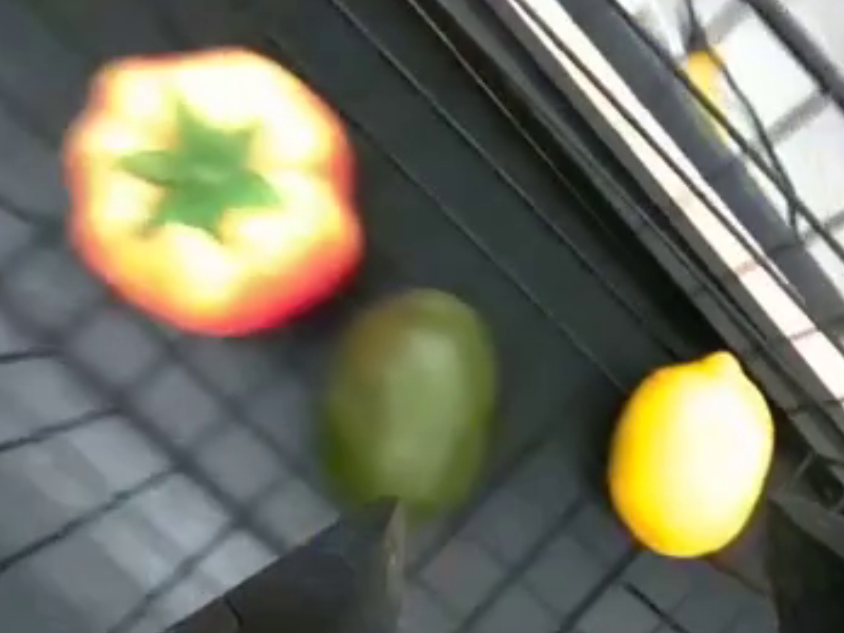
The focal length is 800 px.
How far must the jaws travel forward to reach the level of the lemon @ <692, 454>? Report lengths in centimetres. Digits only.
14.5
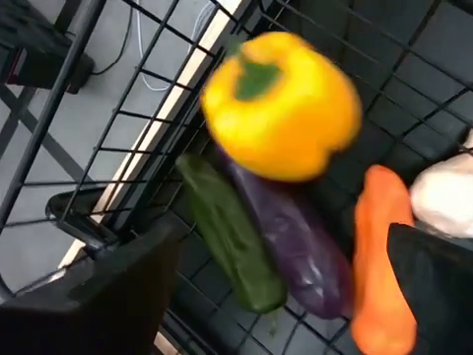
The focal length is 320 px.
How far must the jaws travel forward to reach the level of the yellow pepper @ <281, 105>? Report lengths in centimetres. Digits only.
5.9
